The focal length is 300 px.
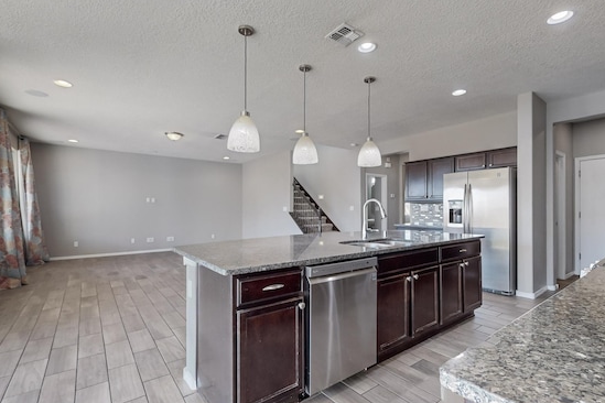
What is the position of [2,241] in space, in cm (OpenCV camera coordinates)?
(-419, 57, 431)

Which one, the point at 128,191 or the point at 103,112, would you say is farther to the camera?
the point at 128,191

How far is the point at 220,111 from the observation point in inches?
177

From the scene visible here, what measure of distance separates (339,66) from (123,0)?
1.85 metres

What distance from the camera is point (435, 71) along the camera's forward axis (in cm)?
315

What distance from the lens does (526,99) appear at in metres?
3.79

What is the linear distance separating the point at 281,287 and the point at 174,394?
107 cm

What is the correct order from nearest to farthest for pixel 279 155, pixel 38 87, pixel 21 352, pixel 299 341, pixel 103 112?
pixel 299 341 → pixel 21 352 → pixel 38 87 → pixel 103 112 → pixel 279 155

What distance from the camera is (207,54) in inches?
112

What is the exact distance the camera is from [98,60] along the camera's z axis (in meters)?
2.94

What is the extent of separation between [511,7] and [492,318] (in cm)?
289

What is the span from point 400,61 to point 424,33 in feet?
1.49

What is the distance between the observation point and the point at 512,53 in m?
2.79

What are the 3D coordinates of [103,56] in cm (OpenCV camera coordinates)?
(-185, -134, 288)

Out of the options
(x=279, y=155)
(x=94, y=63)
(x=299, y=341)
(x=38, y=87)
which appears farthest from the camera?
(x=279, y=155)

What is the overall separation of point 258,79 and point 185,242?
252 inches

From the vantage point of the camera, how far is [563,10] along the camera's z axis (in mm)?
2189

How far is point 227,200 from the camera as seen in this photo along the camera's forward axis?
923 cm

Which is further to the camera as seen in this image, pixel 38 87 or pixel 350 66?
pixel 38 87

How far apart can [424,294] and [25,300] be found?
4813 millimetres

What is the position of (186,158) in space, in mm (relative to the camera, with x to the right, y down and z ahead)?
(-3183, -1189, 8430)

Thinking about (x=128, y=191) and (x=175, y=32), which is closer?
(x=175, y=32)

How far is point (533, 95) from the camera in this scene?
3.77 meters
